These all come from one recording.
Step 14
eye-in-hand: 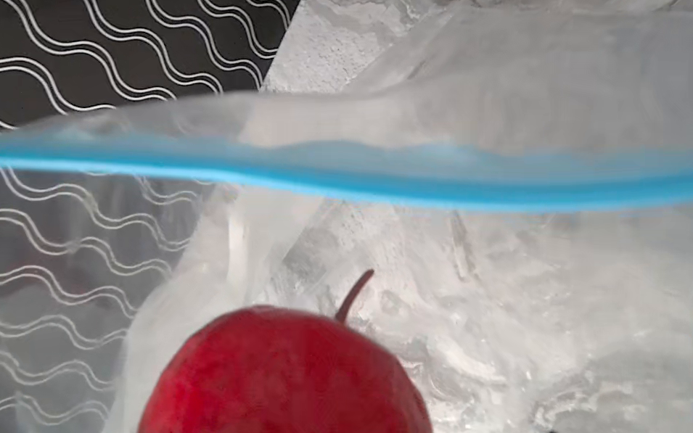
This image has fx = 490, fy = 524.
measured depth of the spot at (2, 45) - 411mm.
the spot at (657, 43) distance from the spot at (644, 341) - 159mm.
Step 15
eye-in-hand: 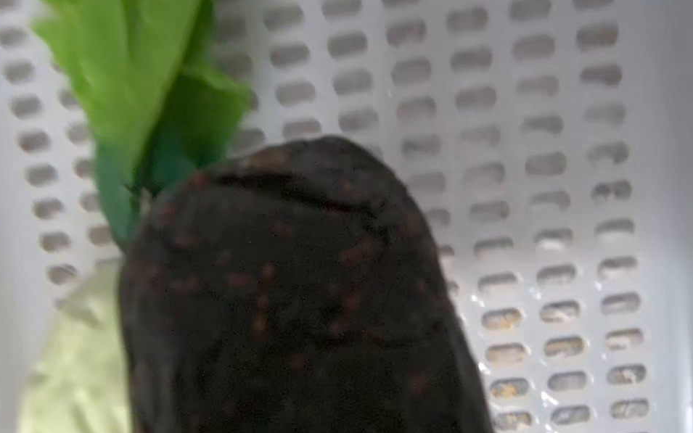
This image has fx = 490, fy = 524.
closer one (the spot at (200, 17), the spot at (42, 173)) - The spot at (200, 17).
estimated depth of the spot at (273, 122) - 135mm.
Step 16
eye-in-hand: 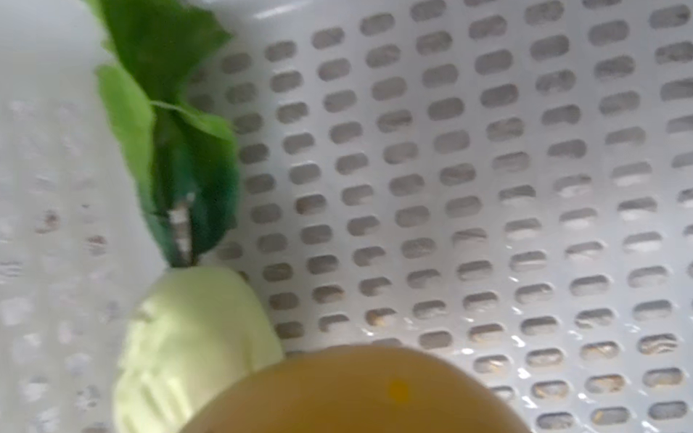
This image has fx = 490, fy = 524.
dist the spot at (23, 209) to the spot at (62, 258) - 17mm.
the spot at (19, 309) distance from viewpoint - 127mm.
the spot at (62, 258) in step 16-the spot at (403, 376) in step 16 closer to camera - The spot at (403, 376) in step 16.
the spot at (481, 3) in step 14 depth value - 375mm.
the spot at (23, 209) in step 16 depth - 130mm.
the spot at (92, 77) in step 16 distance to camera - 149mm.
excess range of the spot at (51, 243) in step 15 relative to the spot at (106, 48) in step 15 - 28mm.
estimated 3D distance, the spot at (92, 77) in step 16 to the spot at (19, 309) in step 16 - 67mm.
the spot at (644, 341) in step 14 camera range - 246mm.
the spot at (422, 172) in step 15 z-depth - 134mm.
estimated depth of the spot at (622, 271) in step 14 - 262mm.
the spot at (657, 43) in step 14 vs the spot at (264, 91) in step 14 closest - The spot at (657, 43) in step 14.
